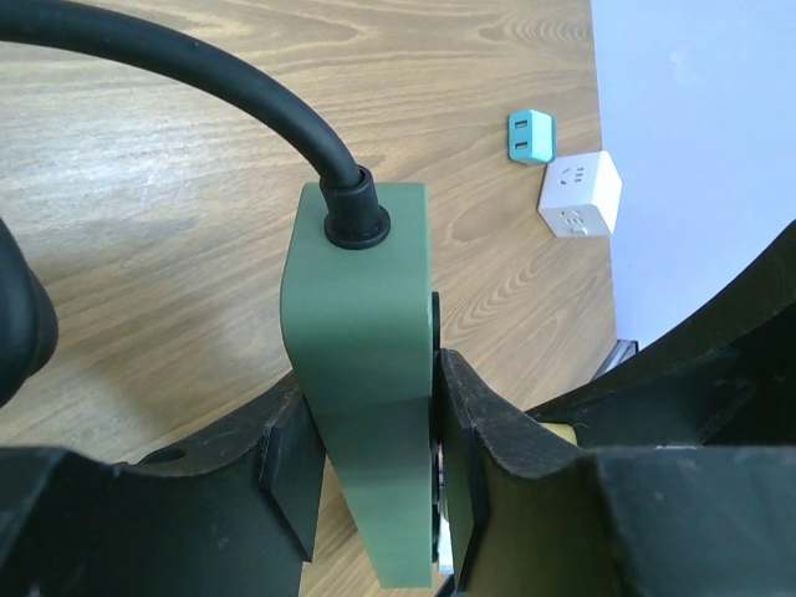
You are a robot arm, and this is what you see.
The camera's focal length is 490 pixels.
By true physical size, the smaller of the white plug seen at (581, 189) and the teal adapter is the teal adapter.
The move from the white plug seen at (581, 189) to the teal adapter seen at (531, 127) in camera left/right, up/down and forward/back is 2.3 inches left, 1.7 inches up and 1.6 inches back.
